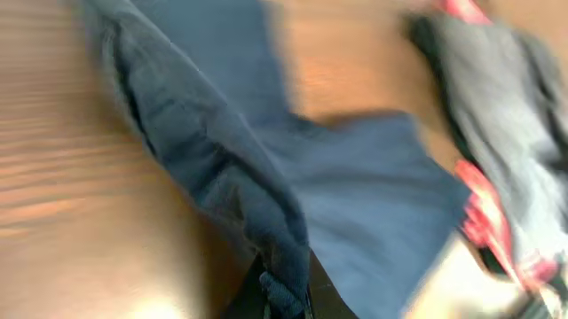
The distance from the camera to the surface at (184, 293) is 293 millimeters.
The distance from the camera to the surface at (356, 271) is 371 millimeters.
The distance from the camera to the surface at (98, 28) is 306 millimeters.
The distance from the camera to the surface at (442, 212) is 466 millimeters.
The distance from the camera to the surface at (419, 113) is 521 millimeters.
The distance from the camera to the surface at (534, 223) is 542 millimeters.
